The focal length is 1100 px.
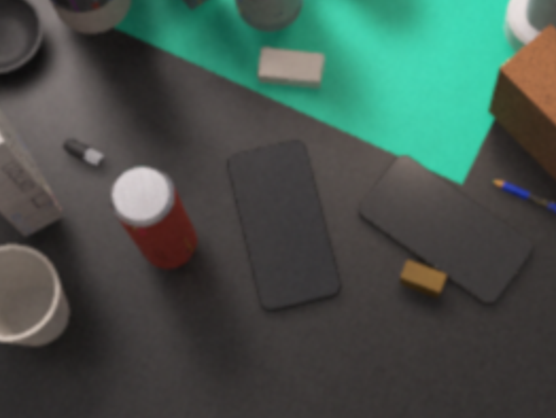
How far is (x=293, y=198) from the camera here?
104.2 centimetres

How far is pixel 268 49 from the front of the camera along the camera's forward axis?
3.556ft

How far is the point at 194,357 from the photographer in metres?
1.007

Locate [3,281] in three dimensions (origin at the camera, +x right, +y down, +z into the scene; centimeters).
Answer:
(-24.2, 6.5, 101.0)

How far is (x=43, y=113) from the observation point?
3.600 ft

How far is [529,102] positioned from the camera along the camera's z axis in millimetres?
971

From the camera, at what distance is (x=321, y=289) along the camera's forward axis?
101.1 centimetres

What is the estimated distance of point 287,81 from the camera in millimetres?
1080

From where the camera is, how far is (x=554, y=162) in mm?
1011

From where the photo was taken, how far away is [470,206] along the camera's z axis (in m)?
1.025
